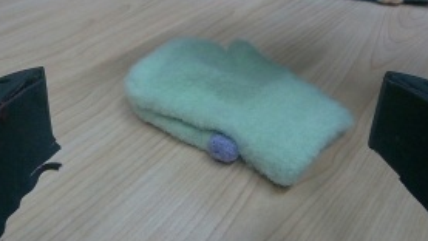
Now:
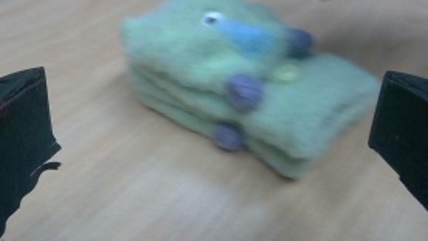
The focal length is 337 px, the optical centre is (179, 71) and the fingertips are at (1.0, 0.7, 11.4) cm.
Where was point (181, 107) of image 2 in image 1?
[178, 122]
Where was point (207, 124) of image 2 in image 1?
[205, 138]
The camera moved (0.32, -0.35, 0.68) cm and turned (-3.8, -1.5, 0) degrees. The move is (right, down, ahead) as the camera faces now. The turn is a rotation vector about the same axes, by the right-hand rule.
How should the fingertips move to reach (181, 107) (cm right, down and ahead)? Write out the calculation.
Match in image 1: (178, 122)
Lens distortion: small
Corrected for the turn = (178, 122) rotated by (3.8, 1.5, 0) degrees = (187, 99)
Shift in y = 99 − 107 = -8 px, too small to triangulate
Depth by eye ≈ 17.1 cm
Right of the camera = (x − centre x) × depth ÷ focal length = (181 − 179) × 17.1 ÷ 337 = 0.1 cm
Down from the camera = (y − centre y) × depth ÷ focal length = (107 − 71) × 17.1 ÷ 337 = 1.8 cm
Offset = (right, down, depth) − fingertips = (0.1, 1.8, 17.1) − (1.0, 0.7, 11.4) = (-0.9, 1.1, 5.7) cm
Is that point where the fingertips would close? no
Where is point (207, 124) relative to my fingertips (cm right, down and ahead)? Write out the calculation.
Match in image 1: (205, 138)
Lens distortion: small, but the parallax is too slight for a reliable depth
Depth by eye ≈ 16.4 cm
Right of the camera = (x − centre x) × depth ÷ focal length = (207 − 179) × 16.4 ÷ 337 = 1.4 cm
Down from the camera = (y − centre y) × depth ÷ focal length = (124 − 71) × 16.4 ÷ 337 = 2.6 cm
Offset = (right, down, depth) − fingertips = (1.4, 2.6, 16.4) − (1.0, 0.7, 11.4) = (0.4, 1.9, 5.0) cm
Is that point where the fingertips would close? no
